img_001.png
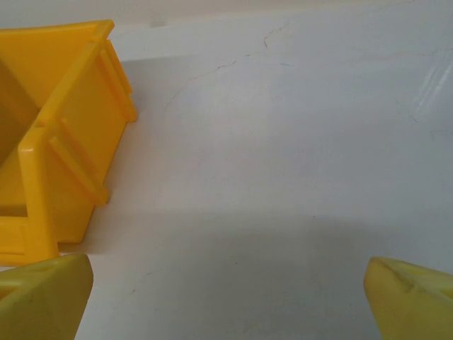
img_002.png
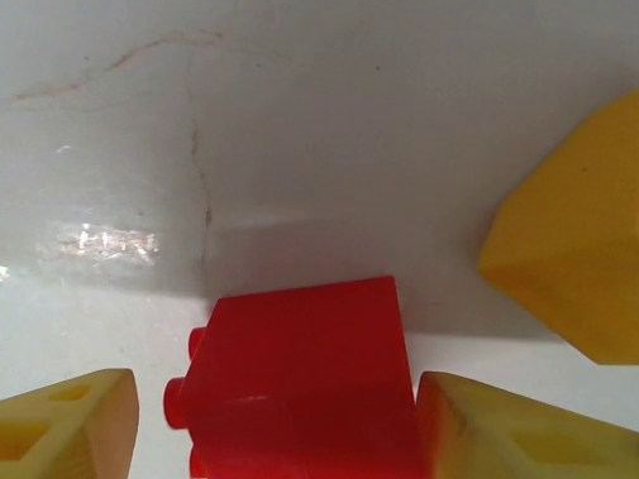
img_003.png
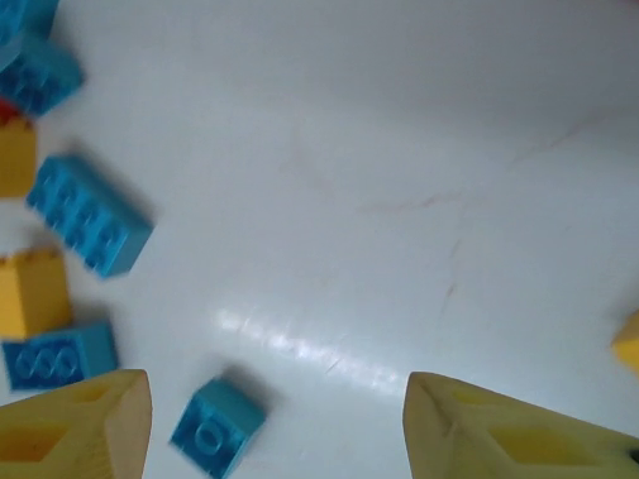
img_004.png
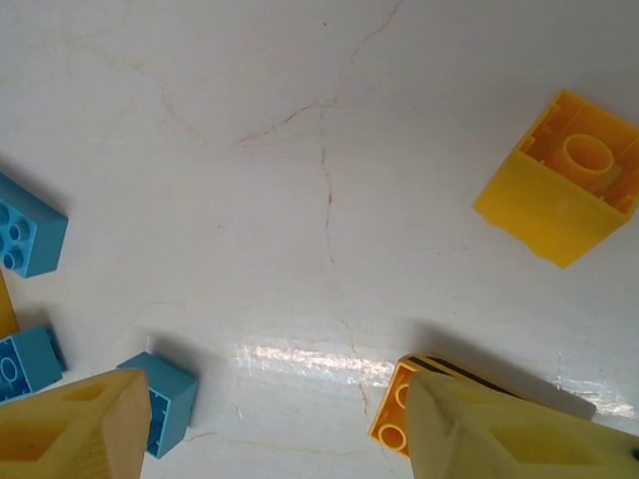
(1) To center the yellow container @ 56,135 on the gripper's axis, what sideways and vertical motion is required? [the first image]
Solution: left: 9.5 cm, up: 2.1 cm
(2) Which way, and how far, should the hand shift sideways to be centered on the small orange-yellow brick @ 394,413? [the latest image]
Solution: right: 3.9 cm
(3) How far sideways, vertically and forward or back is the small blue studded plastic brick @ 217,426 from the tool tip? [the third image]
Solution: left: 2.6 cm, down: 11.0 cm, forward: 8.6 cm
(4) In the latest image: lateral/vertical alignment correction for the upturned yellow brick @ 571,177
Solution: right: 7.7 cm, up: 2.3 cm
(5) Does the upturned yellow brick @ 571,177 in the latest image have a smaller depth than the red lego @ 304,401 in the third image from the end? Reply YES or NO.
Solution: NO
